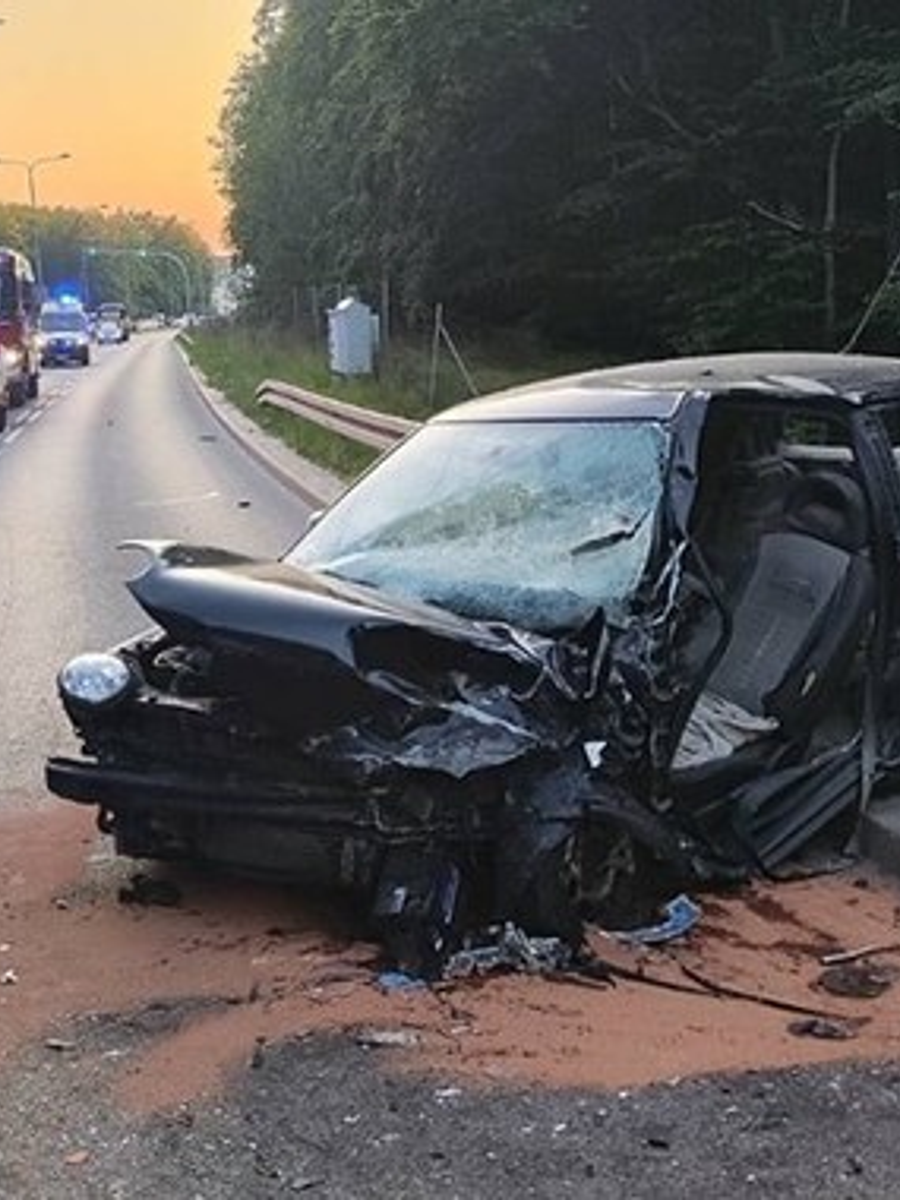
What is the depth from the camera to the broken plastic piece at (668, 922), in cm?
478.1
